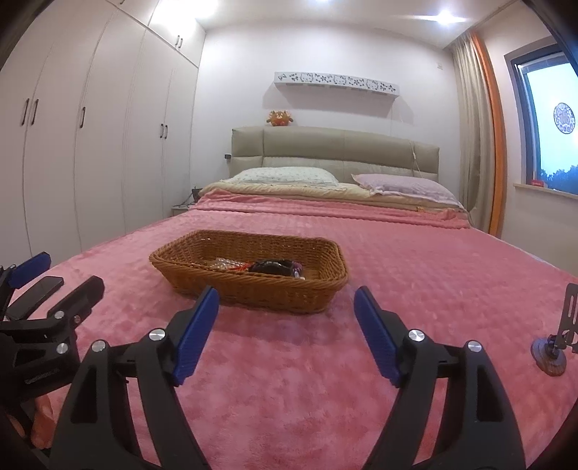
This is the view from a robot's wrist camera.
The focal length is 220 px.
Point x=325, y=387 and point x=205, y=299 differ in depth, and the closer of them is point x=205, y=299.
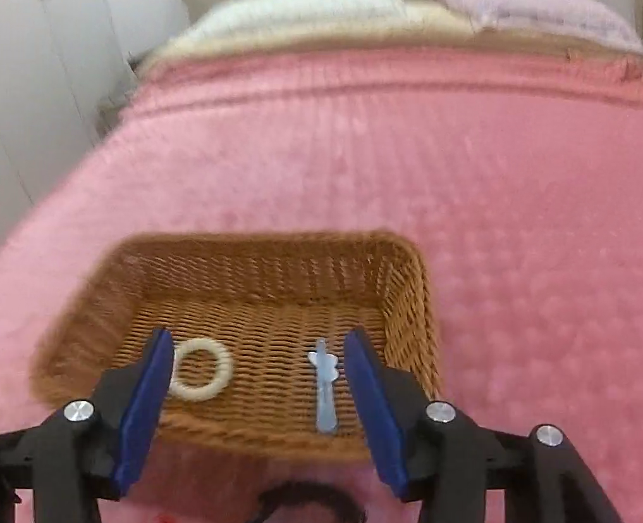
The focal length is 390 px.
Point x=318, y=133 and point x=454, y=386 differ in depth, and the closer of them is point x=454, y=386.
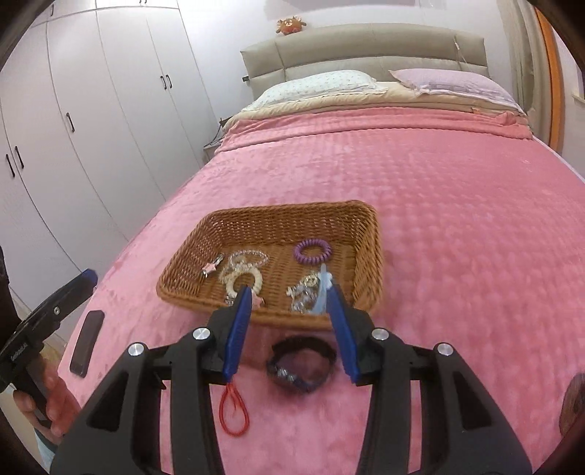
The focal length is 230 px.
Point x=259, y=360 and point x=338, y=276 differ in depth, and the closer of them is point x=259, y=360.
